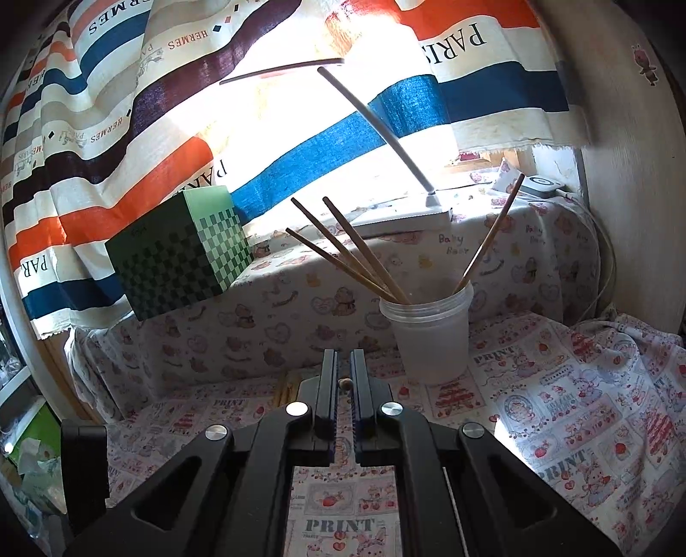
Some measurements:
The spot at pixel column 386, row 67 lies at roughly 22 cm from the camera.
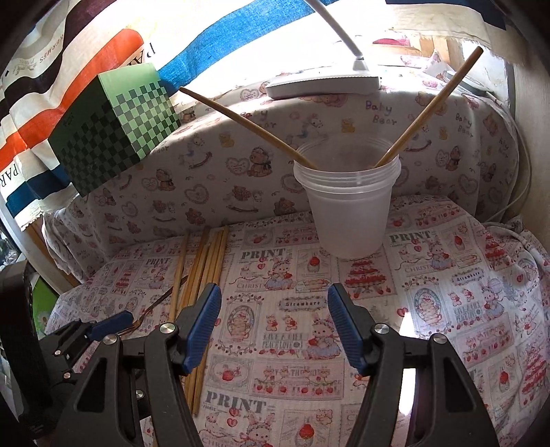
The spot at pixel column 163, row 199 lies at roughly 28 cm from the camera.
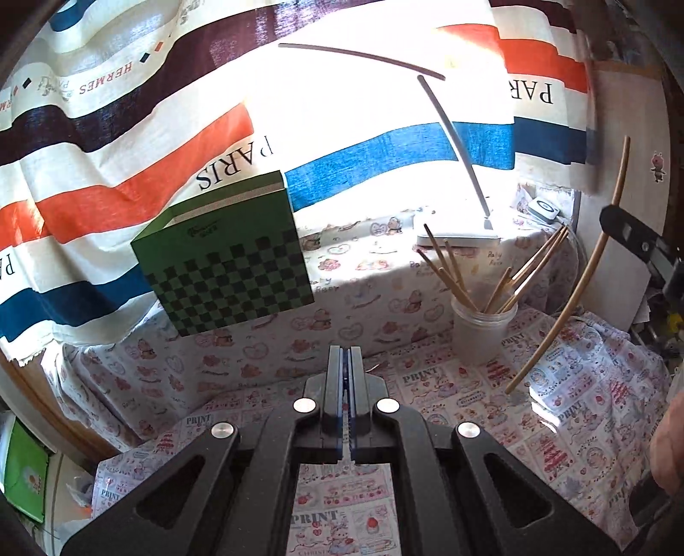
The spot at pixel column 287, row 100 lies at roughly 30 cm from the camera.
